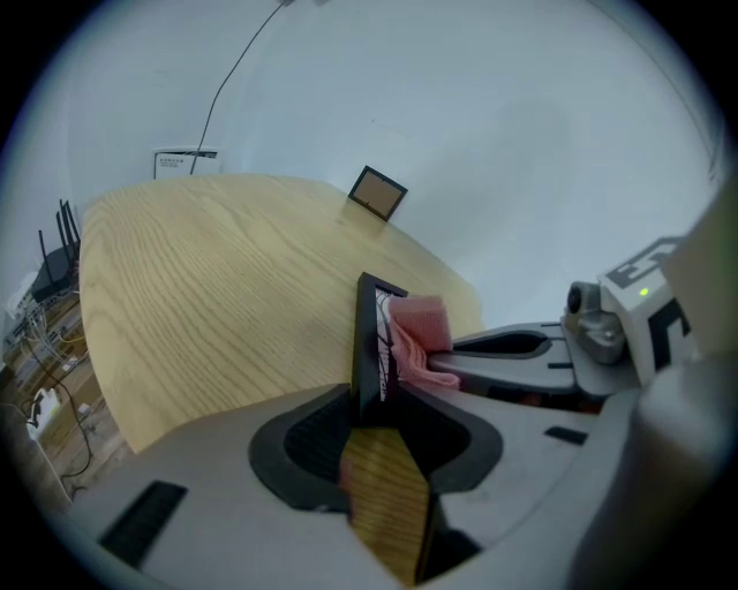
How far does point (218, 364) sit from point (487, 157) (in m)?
0.63

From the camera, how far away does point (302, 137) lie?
47.0 centimetres

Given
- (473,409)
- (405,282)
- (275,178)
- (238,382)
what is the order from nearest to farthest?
(473,409), (238,382), (405,282), (275,178)

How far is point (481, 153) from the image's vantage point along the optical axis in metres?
0.34

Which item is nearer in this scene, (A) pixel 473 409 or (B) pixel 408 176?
(A) pixel 473 409

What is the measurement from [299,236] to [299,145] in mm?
560

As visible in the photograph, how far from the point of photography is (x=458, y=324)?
263mm

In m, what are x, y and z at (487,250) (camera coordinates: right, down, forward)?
(0.343, -0.128, 0.446)

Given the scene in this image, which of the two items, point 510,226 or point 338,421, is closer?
point 338,421

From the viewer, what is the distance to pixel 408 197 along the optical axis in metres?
0.47

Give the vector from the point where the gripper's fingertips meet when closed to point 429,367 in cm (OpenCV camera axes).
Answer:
(3.7, 0.2, 1.2)

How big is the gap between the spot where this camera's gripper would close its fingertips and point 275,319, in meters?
0.09

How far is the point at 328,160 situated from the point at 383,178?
0.21 m

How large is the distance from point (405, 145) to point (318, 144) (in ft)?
0.97

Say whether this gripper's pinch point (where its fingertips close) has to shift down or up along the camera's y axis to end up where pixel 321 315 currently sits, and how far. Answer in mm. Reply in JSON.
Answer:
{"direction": "up", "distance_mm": 36}

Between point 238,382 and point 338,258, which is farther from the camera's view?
point 338,258

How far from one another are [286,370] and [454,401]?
3.84 inches

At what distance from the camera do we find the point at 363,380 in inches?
4.36

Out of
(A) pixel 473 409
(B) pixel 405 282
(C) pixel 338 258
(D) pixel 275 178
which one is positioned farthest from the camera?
(D) pixel 275 178

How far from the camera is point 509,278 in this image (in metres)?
0.45

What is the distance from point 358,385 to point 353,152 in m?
0.61

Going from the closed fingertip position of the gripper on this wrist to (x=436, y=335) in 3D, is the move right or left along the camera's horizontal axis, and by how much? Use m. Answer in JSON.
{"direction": "right", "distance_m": 0.042}

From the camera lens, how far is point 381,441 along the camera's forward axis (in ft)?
0.30

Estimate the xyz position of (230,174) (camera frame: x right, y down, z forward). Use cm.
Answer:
(-28.3, -24.4, 25.4)

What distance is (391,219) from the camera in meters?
0.51

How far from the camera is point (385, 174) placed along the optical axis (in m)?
0.46

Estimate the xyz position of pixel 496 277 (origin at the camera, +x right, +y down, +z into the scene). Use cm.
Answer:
(38.6, -5.3, 46.3)
